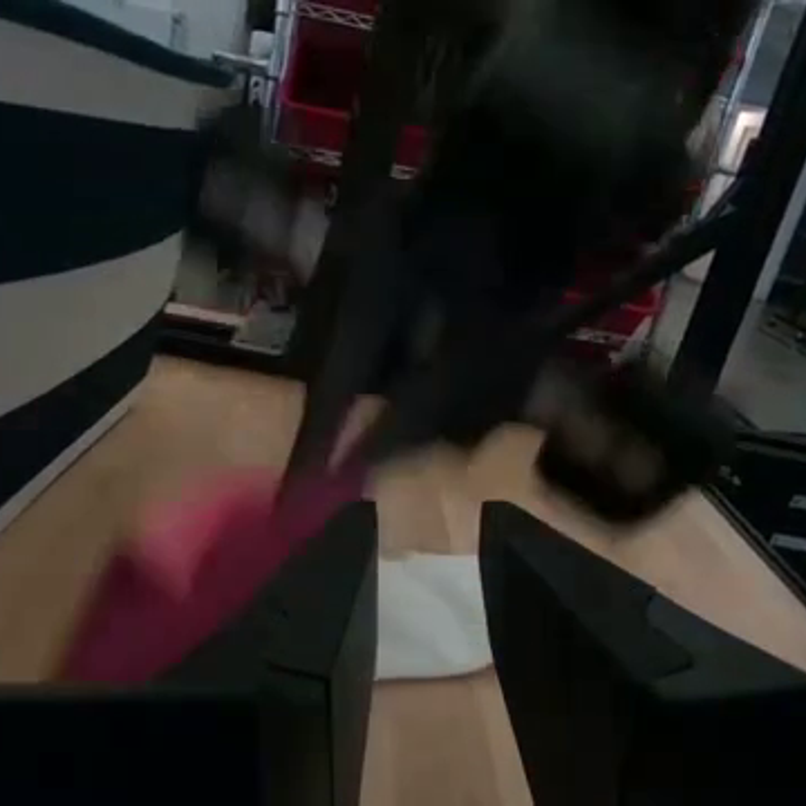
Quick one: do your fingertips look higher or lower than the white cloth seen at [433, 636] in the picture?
higher
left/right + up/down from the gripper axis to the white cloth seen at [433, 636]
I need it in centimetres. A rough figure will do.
right by 2 centimetres / down by 18 centimetres
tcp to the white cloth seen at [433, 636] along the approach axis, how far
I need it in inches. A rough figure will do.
8 inches
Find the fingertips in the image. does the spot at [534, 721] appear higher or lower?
lower
